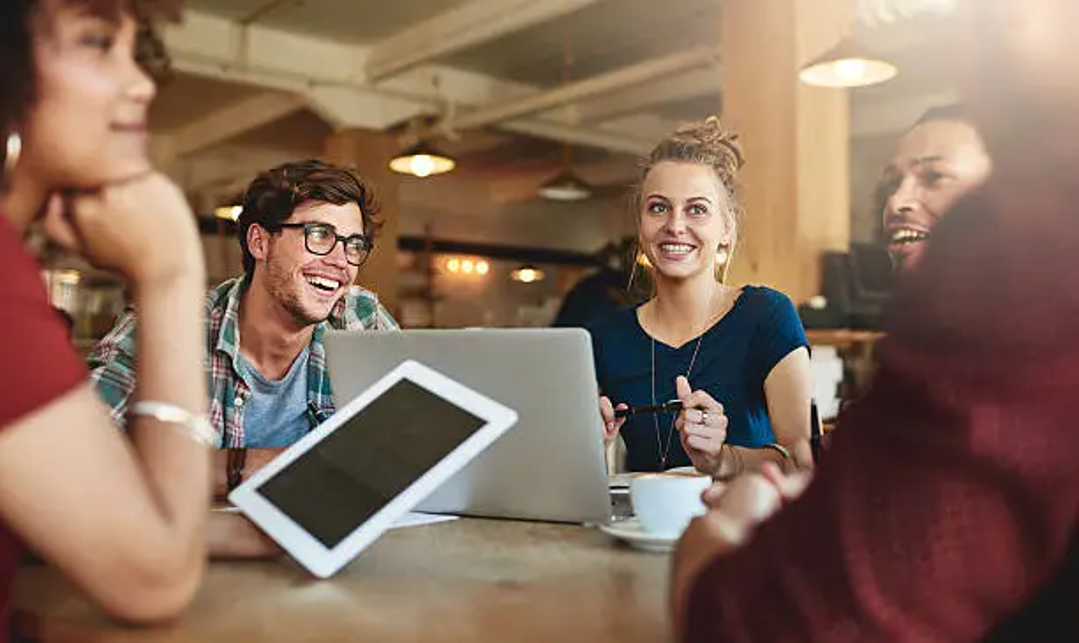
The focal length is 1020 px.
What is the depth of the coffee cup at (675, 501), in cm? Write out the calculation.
Edge pixels: (629, 483), (711, 483)
Actual size ≈ 10.9 cm
Size in the image = 711 - 629 = 82 px
Depth = focal length * actual size / size in the image = 1020 * 10.9 / 82 = 135.6 cm
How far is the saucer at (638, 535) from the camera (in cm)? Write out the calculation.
Edge pixels: (605, 522), (671, 551)
Actual size ≈ 9.5 cm
Size in the image = sqrt((671 - 605)^2 + (551 - 522)^2) = 72 px
Depth = focal length * actual size / size in the image = 1020 * 9.5 / 72 = 134.6 cm
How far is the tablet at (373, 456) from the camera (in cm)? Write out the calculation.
Edge pixels: (277, 545), (469, 388)
Actual size ≈ 30.7 cm
Size in the image = sqrt((469 - 277)^2 + (545 - 388)^2) = 248 px
Depth = focal length * actual size / size in the image = 1020 * 30.7 / 248 = 126.3 cm
